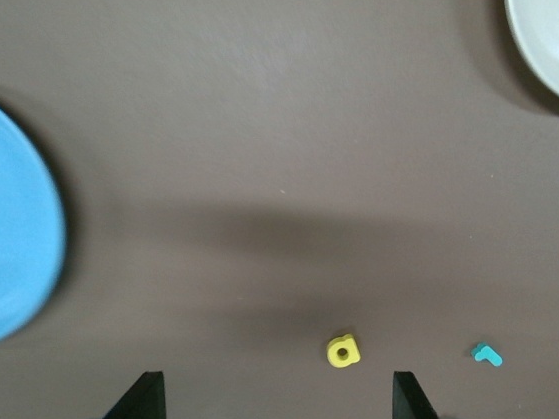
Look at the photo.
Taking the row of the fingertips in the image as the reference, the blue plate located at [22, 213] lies above it.
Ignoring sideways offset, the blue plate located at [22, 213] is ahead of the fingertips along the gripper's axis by 114 millimeters.
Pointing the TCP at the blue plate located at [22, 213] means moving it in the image up.
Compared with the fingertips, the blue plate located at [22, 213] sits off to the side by 190 millimeters to the left.
